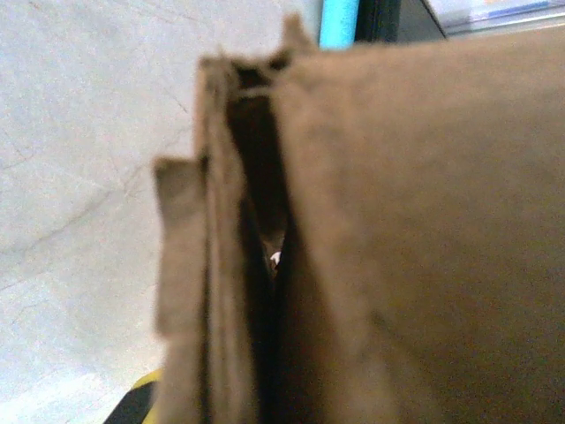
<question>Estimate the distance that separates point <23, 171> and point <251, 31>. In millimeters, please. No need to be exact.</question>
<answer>192 mm.</answer>
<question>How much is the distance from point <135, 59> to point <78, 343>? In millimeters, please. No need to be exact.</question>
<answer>167 mm.</answer>
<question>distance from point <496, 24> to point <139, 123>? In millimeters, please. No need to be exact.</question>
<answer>723 mm.</answer>
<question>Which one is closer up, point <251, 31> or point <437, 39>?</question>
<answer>Point <251, 31>.</answer>
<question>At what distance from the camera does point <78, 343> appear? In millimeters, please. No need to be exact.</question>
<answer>196 mm.</answer>
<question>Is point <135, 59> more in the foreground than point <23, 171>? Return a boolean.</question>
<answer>False</answer>
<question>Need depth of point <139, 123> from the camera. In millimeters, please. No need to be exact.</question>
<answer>209 mm.</answer>
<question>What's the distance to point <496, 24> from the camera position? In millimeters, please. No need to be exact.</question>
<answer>643 mm.</answer>
